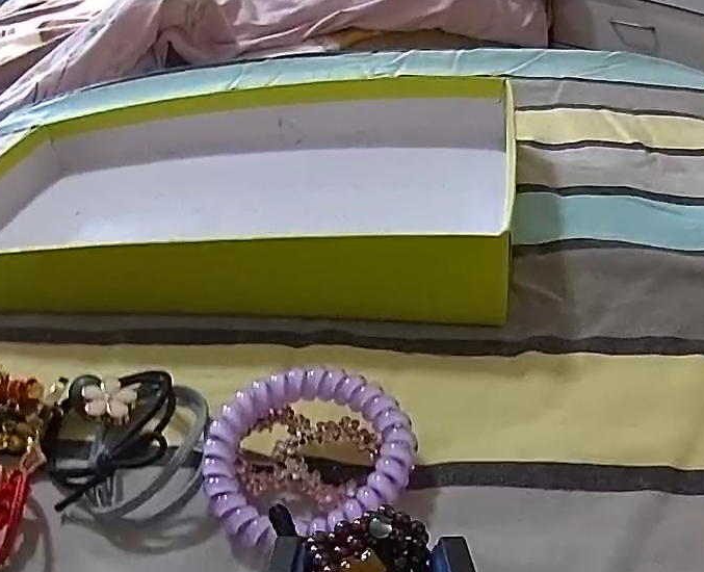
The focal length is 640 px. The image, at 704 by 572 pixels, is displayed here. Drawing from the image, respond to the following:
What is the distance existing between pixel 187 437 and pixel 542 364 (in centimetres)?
10.7

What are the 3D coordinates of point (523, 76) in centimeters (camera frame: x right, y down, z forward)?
(11.0, -14.0, 39.4)

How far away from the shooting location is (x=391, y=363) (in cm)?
19.6

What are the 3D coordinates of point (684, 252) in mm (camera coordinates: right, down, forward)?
(127, -17, 223)

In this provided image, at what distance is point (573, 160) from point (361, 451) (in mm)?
198

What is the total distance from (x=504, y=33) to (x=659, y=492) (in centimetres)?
119.1

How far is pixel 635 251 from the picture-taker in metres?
0.227

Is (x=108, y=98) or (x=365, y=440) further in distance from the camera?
(x=108, y=98)

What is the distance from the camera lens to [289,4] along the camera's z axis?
39.86 inches

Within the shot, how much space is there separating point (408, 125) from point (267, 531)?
232 millimetres

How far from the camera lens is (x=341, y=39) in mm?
1032

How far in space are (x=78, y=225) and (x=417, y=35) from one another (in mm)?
942

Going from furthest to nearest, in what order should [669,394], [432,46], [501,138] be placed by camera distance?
1. [432,46]
2. [501,138]
3. [669,394]

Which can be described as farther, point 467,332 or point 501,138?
point 501,138

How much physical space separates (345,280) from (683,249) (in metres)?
0.132

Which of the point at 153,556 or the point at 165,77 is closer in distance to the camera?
the point at 153,556

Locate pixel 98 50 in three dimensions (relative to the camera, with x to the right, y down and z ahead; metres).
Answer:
(-0.332, -0.324, 0.767)

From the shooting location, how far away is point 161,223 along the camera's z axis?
285mm

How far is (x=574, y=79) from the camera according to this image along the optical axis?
15.21 inches

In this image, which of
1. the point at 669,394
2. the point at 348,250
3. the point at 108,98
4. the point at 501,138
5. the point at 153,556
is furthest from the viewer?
the point at 108,98

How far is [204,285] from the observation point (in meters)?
0.216

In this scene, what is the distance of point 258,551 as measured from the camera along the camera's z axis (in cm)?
14.5

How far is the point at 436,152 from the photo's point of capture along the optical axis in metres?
0.308
